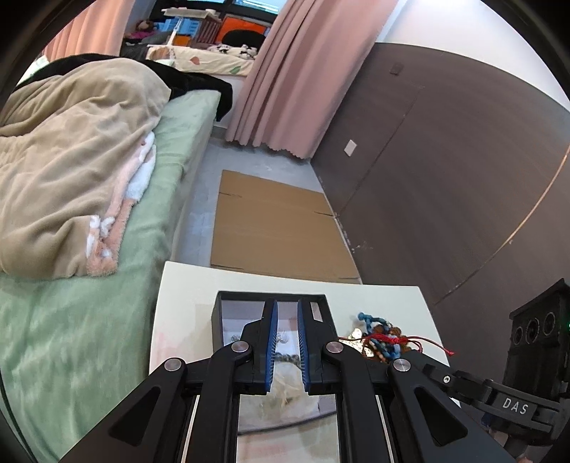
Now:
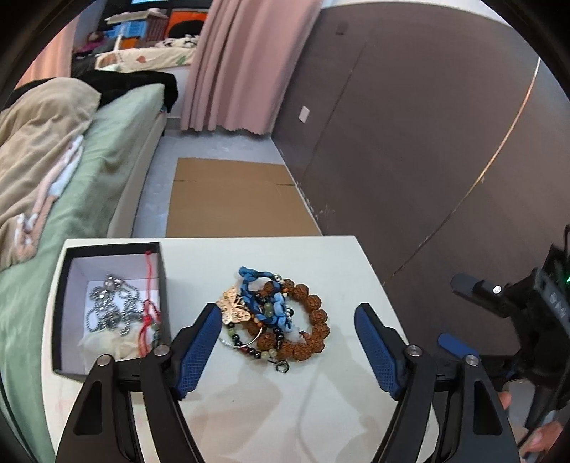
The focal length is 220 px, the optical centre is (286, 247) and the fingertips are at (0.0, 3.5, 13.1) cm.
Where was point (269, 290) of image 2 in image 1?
[380, 332]
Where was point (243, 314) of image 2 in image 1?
[368, 351]
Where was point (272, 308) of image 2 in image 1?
[393, 348]
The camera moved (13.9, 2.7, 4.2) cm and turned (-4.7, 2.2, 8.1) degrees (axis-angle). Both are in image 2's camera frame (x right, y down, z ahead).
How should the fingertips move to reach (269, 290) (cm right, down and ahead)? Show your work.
Match in image 1: (380, 332)
Lens distortion: too large to triangulate
Depth ≈ 21.6 cm
Right of the camera = (x - centre x) · depth / focal length = (269 - 286) · 21.6 / 220 = -1.7 cm
Down from the camera = (y - centre y) · depth / focal length = (290 - 247) · 21.6 / 220 = 4.2 cm
From the fingertips = (right, down, depth) - fingertips = (-1.7, 4.2, 21.6) - (0.0, 3.5, 13.1) = (-1.7, 0.7, 8.5) cm
If I closed now, would that point be between the fingertips? no
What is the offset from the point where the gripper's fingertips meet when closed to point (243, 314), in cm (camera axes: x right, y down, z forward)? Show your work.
Match in image 1: (368, 351)
Lens distortion: too large to triangulate
Depth ≈ 18.7 cm
Right of the camera ≈ -3.9 cm
Down from the camera ≈ 6.0 cm
From the fingertips = (right, down, depth) - fingertips = (-3.9, 6.0, 18.7) - (0.0, 3.5, 13.1) = (-3.9, 2.5, 5.6) cm
If I closed now, would that point be between the fingertips? no
